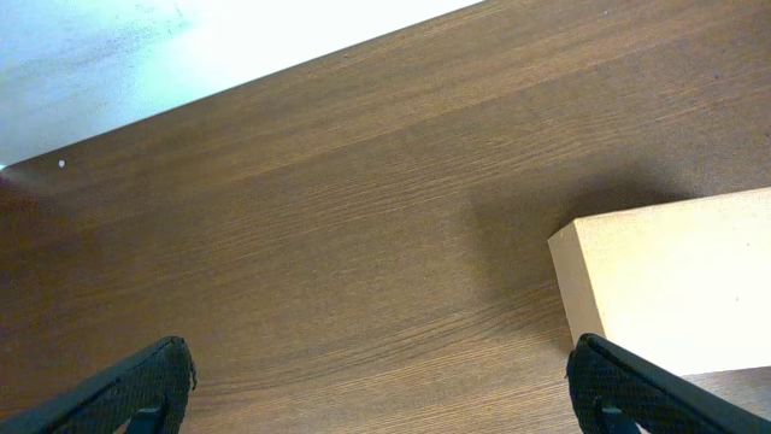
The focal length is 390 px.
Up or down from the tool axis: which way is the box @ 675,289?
It's down.
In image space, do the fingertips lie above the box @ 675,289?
No.
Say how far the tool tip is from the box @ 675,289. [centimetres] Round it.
Around 31 cm, I'd say.
